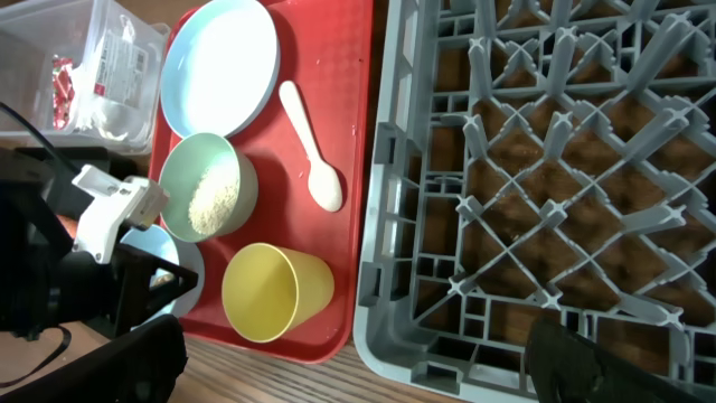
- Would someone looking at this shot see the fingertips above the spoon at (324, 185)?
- No.
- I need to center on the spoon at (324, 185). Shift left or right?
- Left.
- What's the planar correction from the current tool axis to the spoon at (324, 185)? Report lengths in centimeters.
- Left by 3.1 cm, down by 6.6 cm.
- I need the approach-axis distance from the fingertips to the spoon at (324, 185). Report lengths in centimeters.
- 26.5 cm.
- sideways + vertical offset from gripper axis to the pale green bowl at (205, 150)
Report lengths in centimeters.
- Left by 17.1 cm, down by 4.7 cm.
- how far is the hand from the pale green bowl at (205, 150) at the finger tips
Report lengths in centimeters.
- 36.7 cm.
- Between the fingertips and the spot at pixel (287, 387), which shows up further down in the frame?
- The spot at pixel (287, 387).
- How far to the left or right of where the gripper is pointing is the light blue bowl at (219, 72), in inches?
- Left by 6.7 in.
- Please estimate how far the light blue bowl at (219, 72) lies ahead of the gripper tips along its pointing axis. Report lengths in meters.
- 0.404 m.
